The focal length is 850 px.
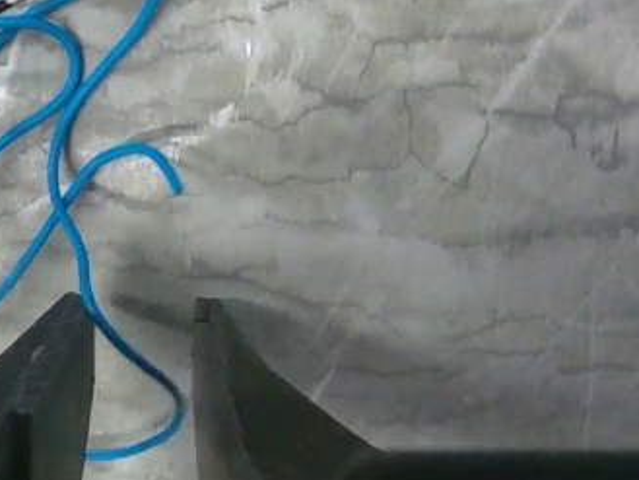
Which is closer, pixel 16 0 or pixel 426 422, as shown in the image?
pixel 16 0

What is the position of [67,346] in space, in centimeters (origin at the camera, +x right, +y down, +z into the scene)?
(-3.6, 1.5, 11.5)

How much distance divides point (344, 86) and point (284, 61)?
0.010 m

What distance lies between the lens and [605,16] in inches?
4.94

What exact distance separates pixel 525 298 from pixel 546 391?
18 mm

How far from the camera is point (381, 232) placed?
14.3cm

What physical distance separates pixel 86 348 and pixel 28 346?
0.097 ft

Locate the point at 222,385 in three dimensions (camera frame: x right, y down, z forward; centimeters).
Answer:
(-1.2, 1.7, 9.9)

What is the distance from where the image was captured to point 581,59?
128 mm

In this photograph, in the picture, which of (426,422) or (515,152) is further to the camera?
(426,422)

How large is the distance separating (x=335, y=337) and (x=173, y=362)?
0.103 ft

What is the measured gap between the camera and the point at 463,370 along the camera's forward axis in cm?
15.1

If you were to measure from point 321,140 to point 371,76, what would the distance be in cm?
1.3

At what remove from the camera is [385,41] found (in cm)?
13.0

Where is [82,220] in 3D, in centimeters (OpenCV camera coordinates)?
(-4.3, -0.3, 14.9)

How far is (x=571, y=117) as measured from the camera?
132mm

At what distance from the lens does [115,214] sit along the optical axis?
14.7 centimetres

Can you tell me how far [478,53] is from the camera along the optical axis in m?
0.130

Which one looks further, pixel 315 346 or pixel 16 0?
pixel 315 346

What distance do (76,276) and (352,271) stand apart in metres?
0.051

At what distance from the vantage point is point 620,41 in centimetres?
12.7
